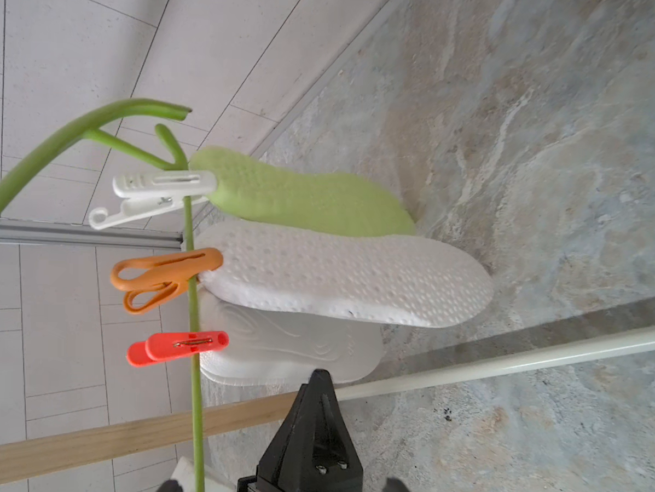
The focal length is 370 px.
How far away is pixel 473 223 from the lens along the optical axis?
0.353 metres

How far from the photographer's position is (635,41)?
0.289 meters

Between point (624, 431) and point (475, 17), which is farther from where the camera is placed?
point (475, 17)

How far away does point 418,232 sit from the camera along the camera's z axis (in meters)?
0.389

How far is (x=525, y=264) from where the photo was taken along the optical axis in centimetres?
32.1

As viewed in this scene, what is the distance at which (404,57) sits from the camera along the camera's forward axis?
0.412 m

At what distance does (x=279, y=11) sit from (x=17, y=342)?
0.652 m

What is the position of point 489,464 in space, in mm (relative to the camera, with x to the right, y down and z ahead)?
(139, 179, 328)

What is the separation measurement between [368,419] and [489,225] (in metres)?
0.235

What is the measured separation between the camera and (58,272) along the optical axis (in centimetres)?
65.0

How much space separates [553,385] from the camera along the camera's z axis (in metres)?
0.301

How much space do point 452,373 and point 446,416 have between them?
40 mm

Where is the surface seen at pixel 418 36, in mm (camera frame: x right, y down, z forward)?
(85, -191, 404)

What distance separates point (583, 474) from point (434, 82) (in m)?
0.330

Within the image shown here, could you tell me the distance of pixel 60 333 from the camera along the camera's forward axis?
62.3cm

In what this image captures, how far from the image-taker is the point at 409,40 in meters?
0.411

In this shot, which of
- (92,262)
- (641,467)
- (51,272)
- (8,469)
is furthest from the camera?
(92,262)

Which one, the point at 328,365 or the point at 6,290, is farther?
the point at 6,290

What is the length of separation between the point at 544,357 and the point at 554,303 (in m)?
0.040

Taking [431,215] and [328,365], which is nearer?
[328,365]

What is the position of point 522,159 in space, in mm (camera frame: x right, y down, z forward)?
(153, -62, 330)

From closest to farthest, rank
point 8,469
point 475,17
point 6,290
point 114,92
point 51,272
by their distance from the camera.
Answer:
1. point 8,469
2. point 475,17
3. point 114,92
4. point 6,290
5. point 51,272

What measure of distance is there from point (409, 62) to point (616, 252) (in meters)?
0.247
